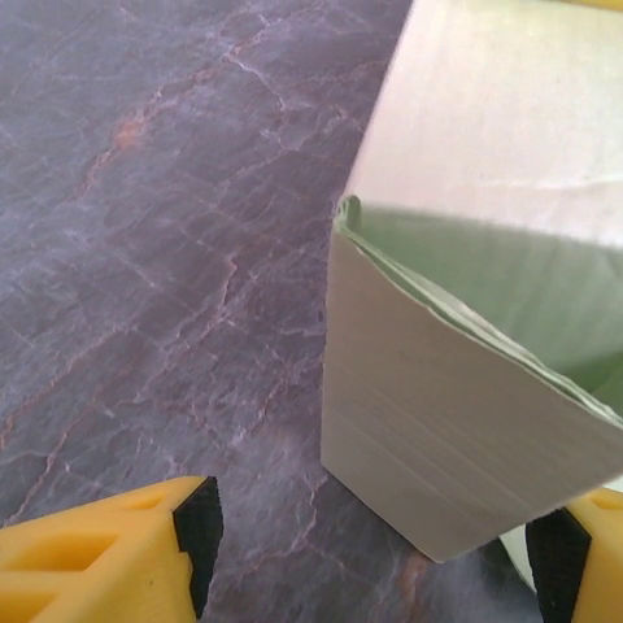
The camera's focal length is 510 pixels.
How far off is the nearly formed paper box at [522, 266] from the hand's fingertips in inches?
2.2

